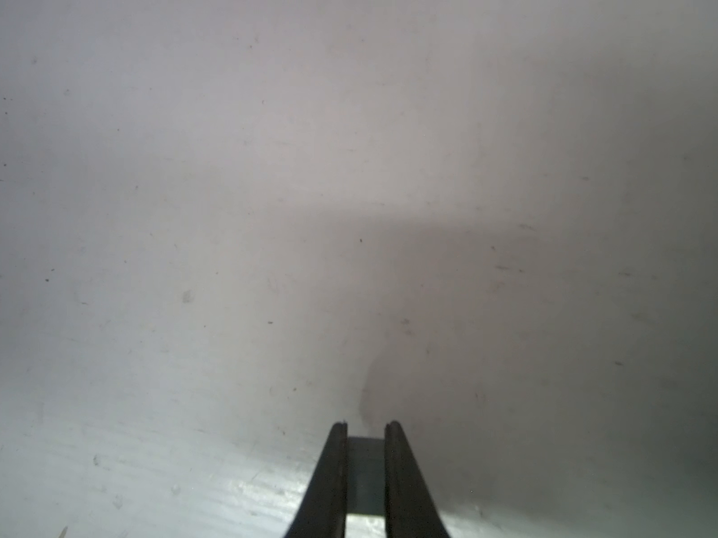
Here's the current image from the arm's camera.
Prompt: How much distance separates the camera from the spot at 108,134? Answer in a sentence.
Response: Its depth is about 13.9cm.

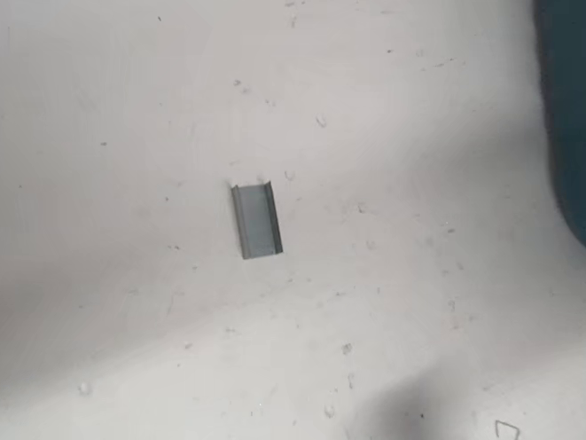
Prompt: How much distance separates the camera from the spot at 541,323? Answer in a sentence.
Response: Its depth is about 25.8cm.

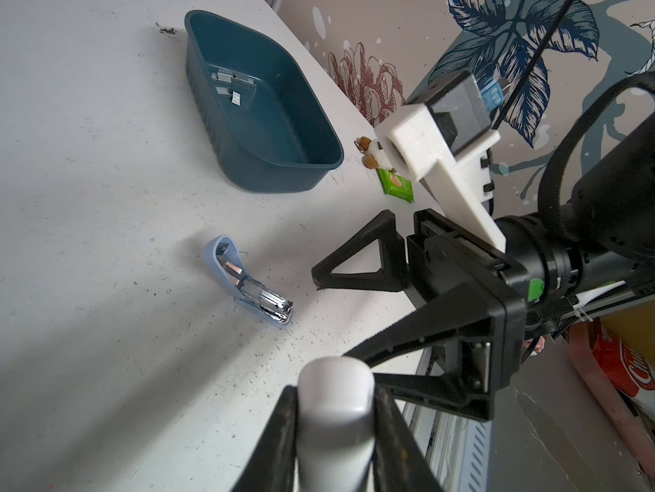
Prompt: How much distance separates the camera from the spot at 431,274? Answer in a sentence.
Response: Its depth is about 19.3cm.

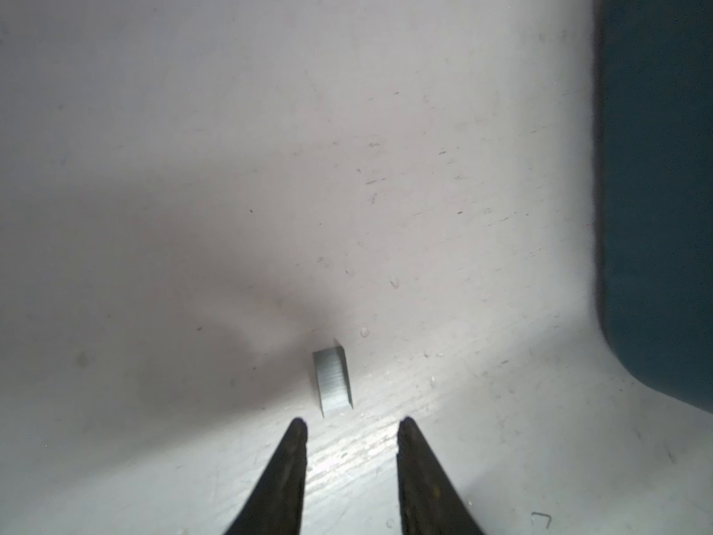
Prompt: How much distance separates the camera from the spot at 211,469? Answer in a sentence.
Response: Its depth is about 11.6cm.

